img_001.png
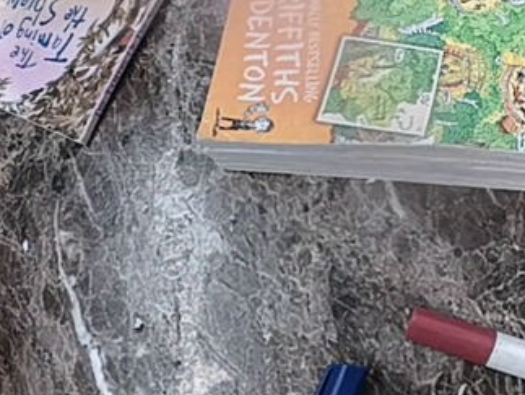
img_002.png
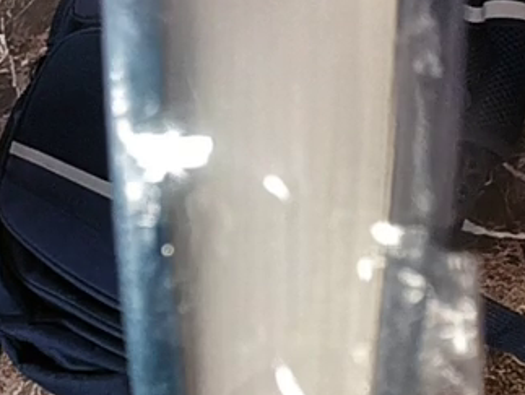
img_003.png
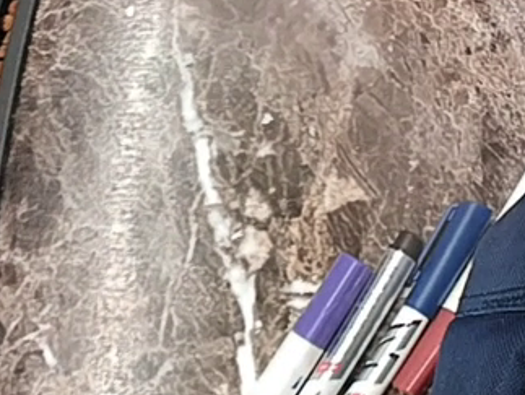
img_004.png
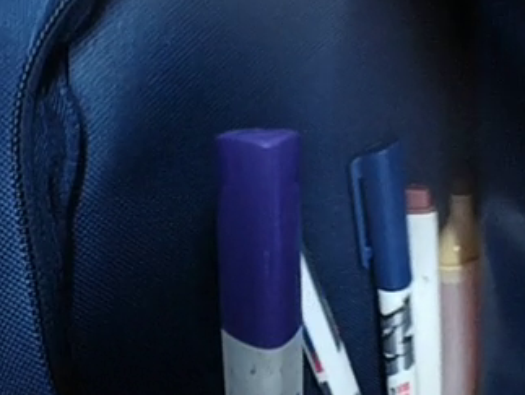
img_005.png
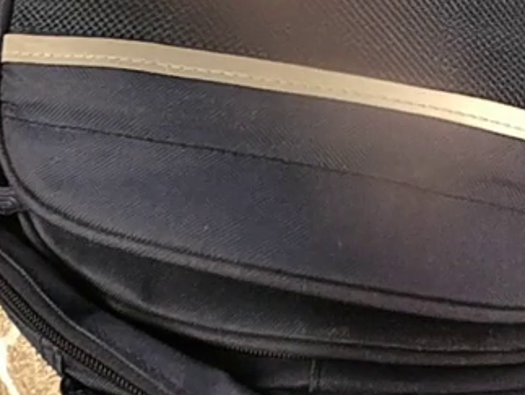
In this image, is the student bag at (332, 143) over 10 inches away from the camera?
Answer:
Nope
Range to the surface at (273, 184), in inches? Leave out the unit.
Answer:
5.9
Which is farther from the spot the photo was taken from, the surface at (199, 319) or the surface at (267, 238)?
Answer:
surface at (199, 319)
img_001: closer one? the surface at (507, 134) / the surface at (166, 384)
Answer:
surface at (507, 134)
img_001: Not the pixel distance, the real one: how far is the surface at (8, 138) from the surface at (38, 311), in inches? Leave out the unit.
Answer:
3.6
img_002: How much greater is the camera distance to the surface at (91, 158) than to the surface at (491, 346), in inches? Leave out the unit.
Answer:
1.8
